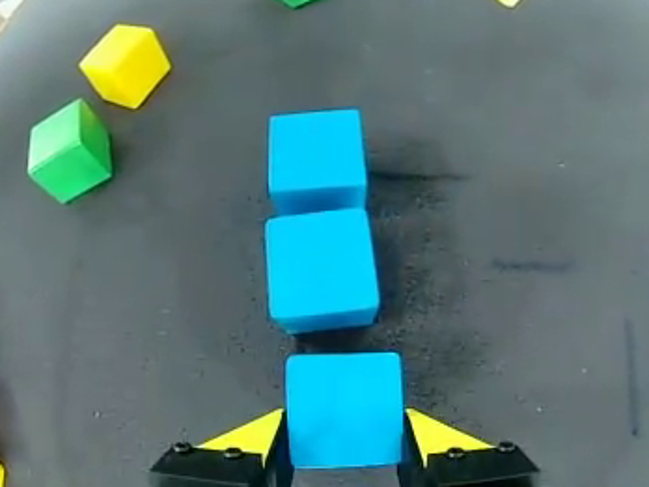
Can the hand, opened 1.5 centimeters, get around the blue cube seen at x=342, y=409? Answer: Nope.
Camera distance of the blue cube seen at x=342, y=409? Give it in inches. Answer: About 3.7 inches.
